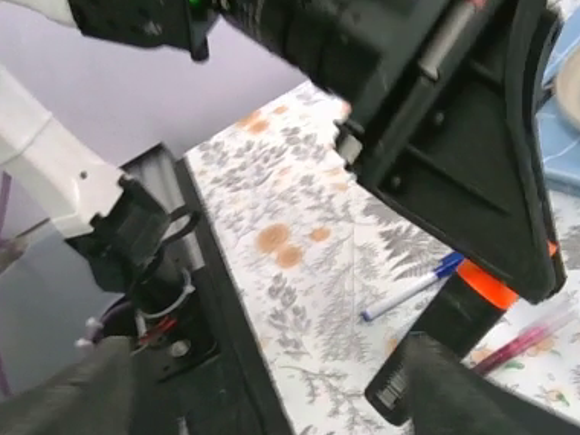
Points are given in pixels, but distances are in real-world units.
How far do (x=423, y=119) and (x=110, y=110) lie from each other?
2.178ft

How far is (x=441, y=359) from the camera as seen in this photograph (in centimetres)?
12.2

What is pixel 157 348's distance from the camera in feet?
1.929

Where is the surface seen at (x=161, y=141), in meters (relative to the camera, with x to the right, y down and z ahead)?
(-0.186, -0.108, 0.872)

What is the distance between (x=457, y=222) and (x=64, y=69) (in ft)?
2.181

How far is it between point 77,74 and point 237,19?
1.800 ft

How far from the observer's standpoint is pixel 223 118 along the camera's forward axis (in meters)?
0.880

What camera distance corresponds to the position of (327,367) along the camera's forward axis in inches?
19.45

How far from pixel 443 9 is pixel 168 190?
0.604 m

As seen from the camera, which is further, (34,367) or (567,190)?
(34,367)

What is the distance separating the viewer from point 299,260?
598 mm

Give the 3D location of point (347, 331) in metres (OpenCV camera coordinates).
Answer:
(0.049, 0.099, 0.512)

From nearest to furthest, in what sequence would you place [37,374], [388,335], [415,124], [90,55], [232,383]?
[415,124] < [388,335] < [232,383] < [37,374] < [90,55]

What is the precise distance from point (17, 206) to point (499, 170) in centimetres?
77.6

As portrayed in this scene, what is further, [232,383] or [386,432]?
[232,383]

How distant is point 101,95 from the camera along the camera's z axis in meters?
0.808

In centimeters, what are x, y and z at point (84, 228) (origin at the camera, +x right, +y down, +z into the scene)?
(-17.6, 0.9, 51.0)

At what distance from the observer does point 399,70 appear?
0.236m

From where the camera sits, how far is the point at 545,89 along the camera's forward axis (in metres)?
0.609

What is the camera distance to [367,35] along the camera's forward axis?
0.256 m

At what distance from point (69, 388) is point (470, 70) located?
0.630 feet

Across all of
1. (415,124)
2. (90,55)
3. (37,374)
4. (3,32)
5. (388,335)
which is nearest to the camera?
(415,124)

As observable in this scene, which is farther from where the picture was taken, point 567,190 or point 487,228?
point 567,190
